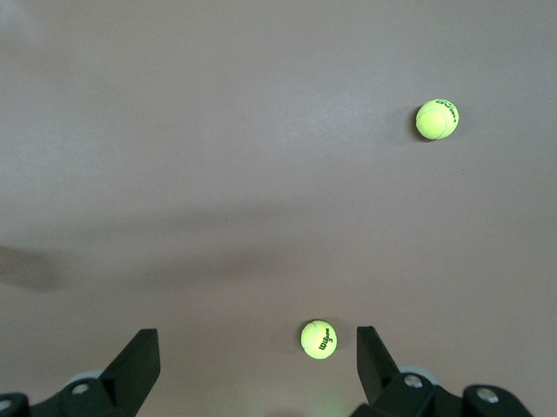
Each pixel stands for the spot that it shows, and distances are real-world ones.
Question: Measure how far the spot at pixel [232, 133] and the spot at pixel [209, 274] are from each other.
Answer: Around 27.5 cm

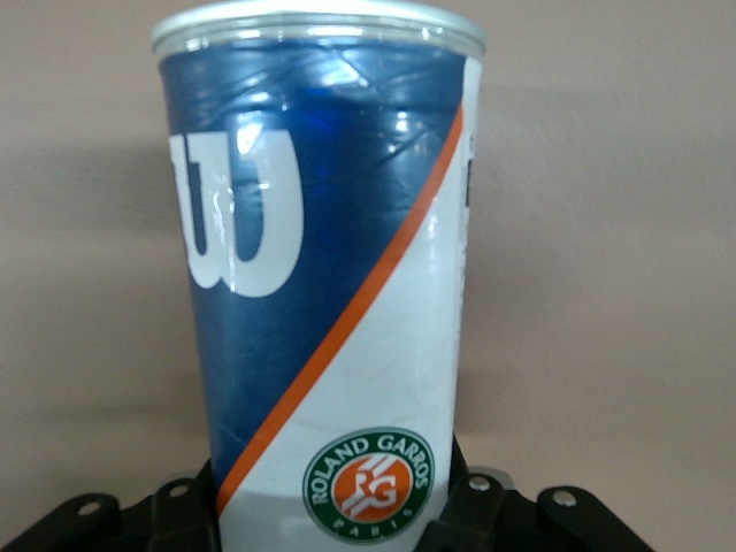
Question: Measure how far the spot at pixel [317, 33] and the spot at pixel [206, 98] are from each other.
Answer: Around 2.2 cm

